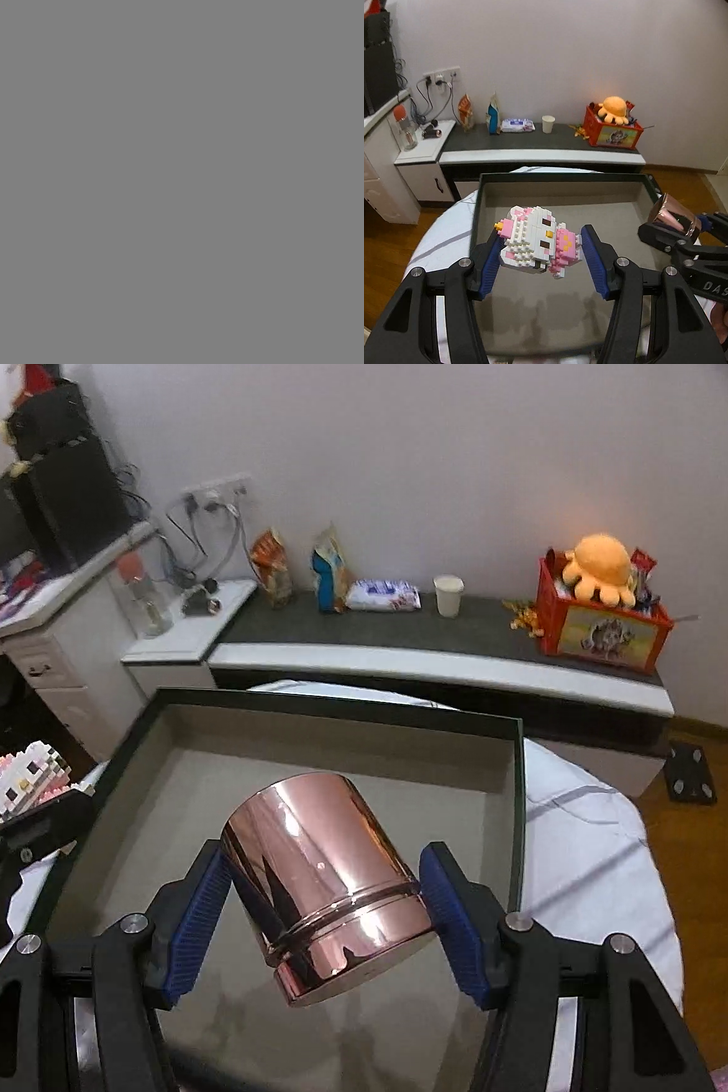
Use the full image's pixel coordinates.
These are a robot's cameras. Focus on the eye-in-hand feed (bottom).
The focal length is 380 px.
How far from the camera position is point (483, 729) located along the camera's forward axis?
238mm

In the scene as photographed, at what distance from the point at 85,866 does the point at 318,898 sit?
23.2cm

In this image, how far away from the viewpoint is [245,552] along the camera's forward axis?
1042mm

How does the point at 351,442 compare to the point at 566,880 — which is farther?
the point at 351,442

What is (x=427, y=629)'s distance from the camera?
2.998 ft

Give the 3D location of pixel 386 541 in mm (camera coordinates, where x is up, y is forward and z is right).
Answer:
(507, 956, 70)

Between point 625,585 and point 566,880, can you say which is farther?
point 625,585

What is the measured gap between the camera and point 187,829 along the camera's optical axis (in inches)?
9.91

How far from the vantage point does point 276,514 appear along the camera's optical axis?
941 millimetres

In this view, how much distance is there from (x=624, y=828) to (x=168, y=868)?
0.33m

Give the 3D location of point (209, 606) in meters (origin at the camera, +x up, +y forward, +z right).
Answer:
(0.347, 0.975, -0.421)

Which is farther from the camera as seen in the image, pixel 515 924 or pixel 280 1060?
pixel 280 1060

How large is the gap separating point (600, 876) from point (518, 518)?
0.91m

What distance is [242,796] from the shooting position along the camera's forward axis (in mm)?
268

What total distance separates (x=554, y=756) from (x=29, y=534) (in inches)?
49.61

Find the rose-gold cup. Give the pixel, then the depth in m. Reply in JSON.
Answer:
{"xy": [324, 886], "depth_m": 0.084}

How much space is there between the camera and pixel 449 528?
88.9 cm

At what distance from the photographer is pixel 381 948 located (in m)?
0.07
